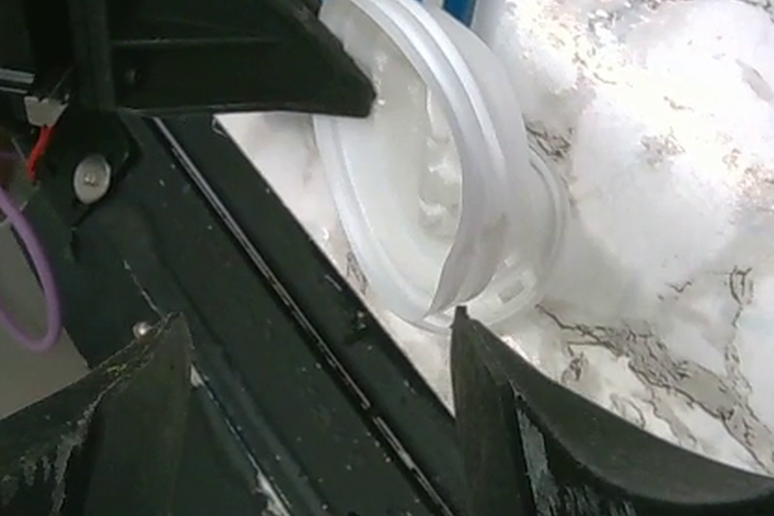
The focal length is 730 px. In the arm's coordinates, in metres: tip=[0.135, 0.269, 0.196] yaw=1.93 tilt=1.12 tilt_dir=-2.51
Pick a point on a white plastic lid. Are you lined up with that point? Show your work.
White plastic lid: pixel (437, 190)
Where the gripper would land if lowered vertically: (546, 354)
Offset right in the image ~ 0.004 m
Offset up in the image ~ 0.042 m
Image right, in the arm's axes = (cos(yaw), sin(yaw)) = (cos(1.93), sin(1.93)) = (-0.352, 0.936)
Image up, in the arm's axes = (-sin(yaw), cos(yaw)) = (-0.936, -0.352)
Move = offset right * image right + offset up * image up = 0.004 * (-0.352, 0.936) + 0.042 * (-0.936, -0.352) = (-0.041, -0.011) m
Goal = tip + move = (0.135, 0.269) + (-0.041, -0.011) = (0.094, 0.258) m
Length of the move = sqrt((-0.041)**2 + (-0.011)**2) = 0.042 m
Lined up (within 0.02 m)? 0.042 >= 0.02, so no
